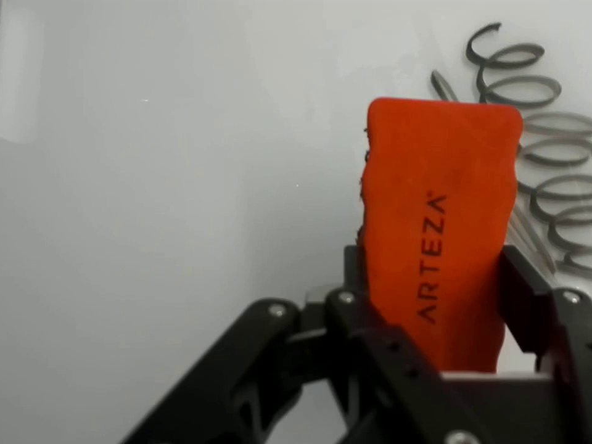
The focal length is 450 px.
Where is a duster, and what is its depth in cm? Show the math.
Position in the image: (441, 155)
Opposite edges: (363, 228), (504, 240)
Span in the image = √((504 - 363)² + (240 - 228)²) = 142 px
Actual span ≈ 4.9 cm
Depth = focal length × actual span / span in the image = 450 × 4.9 / 142 = 15.5 cm
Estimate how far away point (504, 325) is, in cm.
16.2
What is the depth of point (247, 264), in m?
0.313
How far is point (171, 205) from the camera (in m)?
0.343
